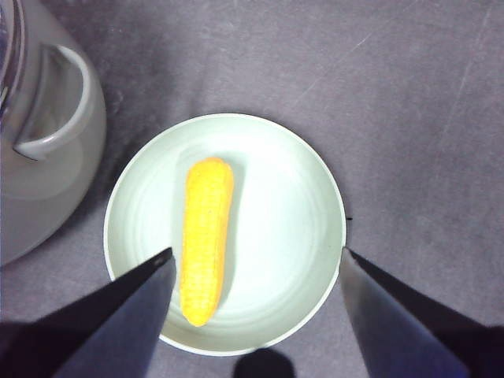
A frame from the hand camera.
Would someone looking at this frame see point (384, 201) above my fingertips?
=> Yes.
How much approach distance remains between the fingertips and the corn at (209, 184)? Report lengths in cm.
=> The fingertips would draw even with the corn at (209, 184) after a forward move of 15.5 centimetres.
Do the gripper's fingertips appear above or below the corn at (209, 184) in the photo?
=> In the photo, the gripper's fingertips are below the corn at (209, 184).
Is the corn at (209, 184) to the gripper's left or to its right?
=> To bring the tool in line with the corn at (209, 184), nudge it left.
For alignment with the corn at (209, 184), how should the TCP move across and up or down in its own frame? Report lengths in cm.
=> Aligning the claw with the corn at (209, 184) in the gripper's own frame takes 4.0 centimetres left and 2.9 centimetres down.
